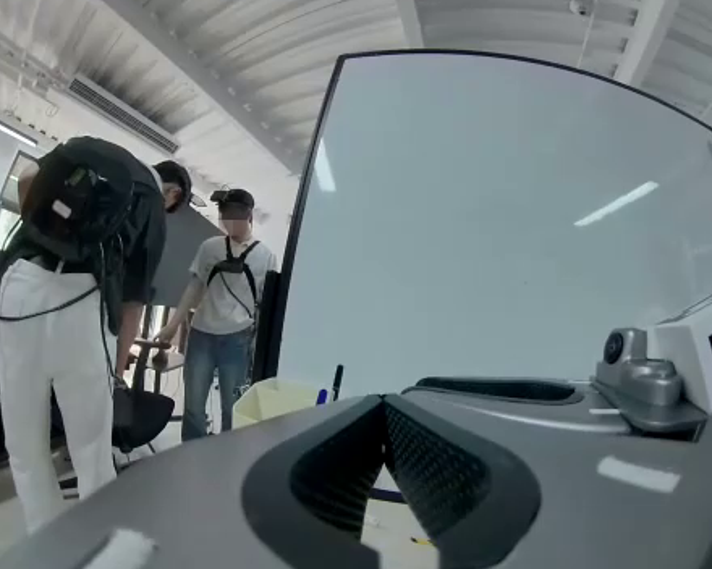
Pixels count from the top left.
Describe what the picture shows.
A wide-angle view past a gripper's dark, textured fingers shows a large whiteboard-like panel, with two people in caps standing at the left, one of them bending over a black chair.
What is the Euclidean distance between the dark marker at x=337, y=382 and the point at x=275, y=398? Say it as you would aloud.
four inches
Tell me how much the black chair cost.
The photo can't show what the chair cost.
Would point x=343, y=139 be more than 10 inches from the camera in this shot?
yes
Give the depth of the dark marker at x=337, y=382 relative to the camera. Say it as you would aloud.
eleven inches
